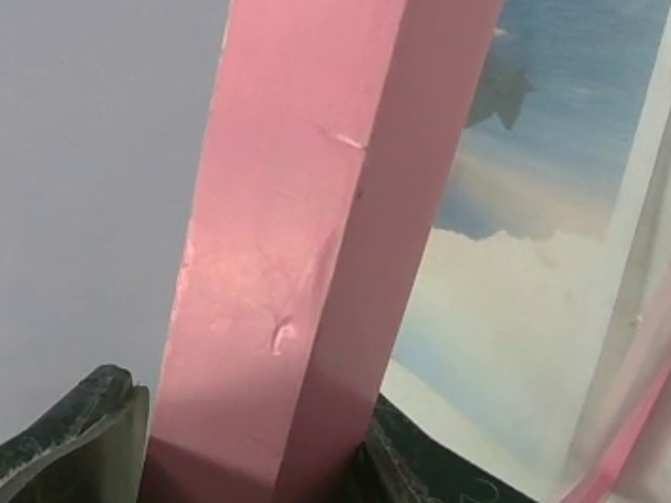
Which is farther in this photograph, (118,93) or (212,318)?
(118,93)

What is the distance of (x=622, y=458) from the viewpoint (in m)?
0.422

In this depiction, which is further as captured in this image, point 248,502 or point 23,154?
point 23,154

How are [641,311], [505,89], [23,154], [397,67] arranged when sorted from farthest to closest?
[23,154] → [505,89] → [641,311] → [397,67]

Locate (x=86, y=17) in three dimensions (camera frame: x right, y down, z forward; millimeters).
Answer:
(-211, -197, 678)

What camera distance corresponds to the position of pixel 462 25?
0.294 feet

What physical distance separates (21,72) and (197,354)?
636 millimetres

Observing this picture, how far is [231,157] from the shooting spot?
0.093 metres

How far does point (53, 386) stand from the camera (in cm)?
73.6

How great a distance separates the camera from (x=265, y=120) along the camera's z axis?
0.091 metres

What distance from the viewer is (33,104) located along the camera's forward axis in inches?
26.48

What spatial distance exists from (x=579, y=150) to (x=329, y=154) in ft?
1.294

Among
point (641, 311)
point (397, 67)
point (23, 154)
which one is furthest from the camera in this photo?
point (23, 154)

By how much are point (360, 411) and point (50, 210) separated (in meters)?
0.649

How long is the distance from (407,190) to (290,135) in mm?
15

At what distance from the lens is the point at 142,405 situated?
0.131 m

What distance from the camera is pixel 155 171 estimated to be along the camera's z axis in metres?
0.737

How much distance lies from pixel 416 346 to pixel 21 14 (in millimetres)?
414

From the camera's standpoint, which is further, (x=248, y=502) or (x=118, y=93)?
(x=118, y=93)

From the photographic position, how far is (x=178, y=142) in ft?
2.429

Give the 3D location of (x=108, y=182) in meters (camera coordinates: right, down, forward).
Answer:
(-0.203, -0.062, 0.718)

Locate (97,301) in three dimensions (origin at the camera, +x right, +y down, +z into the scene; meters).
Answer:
(-0.220, 0.046, 0.738)

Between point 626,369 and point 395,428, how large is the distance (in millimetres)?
345
